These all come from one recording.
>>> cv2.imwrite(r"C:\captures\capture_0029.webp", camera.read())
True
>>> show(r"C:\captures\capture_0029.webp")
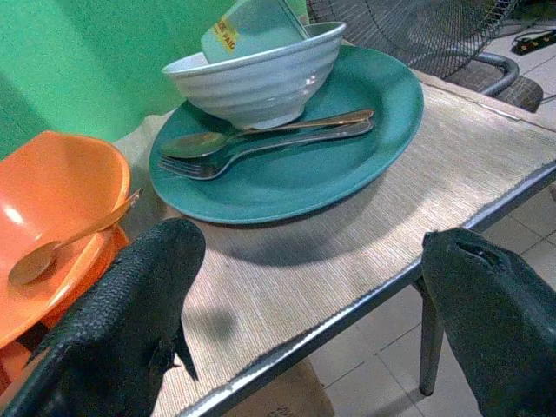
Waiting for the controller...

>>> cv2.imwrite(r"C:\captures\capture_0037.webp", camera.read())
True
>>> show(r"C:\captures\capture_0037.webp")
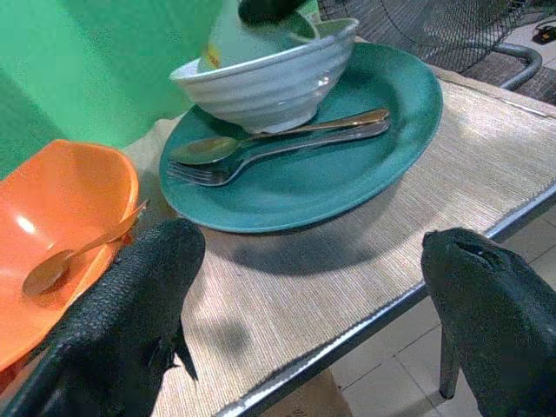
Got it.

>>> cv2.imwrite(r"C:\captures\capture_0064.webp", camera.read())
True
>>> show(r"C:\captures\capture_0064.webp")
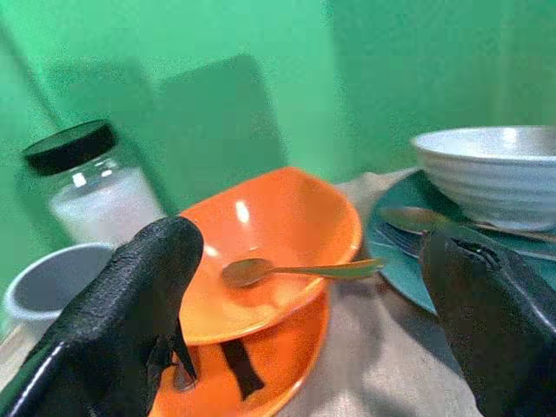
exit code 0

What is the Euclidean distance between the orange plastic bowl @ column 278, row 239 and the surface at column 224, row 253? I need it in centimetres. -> 4.9 cm
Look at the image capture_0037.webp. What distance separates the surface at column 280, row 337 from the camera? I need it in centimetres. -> 19.8 cm
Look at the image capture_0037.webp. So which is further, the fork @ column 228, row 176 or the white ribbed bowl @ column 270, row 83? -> The fork
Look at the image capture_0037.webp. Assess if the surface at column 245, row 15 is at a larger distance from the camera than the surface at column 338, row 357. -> Yes
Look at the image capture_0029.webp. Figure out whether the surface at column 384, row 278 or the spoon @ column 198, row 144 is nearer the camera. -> The surface at column 384, row 278
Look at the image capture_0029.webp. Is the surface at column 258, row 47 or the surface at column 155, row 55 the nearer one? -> The surface at column 258, row 47
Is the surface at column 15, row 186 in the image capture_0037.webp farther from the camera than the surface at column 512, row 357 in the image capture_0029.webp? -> Yes
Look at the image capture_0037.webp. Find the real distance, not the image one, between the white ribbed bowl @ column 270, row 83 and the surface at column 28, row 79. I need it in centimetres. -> 25.2 cm
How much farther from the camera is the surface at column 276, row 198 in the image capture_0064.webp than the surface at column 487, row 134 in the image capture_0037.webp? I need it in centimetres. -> 7.5 cm
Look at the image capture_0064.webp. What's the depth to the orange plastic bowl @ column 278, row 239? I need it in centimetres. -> 30.9 cm
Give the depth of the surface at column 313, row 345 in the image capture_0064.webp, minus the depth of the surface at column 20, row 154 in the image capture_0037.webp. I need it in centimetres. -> -12.1 cm
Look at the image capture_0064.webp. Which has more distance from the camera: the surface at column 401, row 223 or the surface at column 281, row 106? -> The surface at column 281, row 106
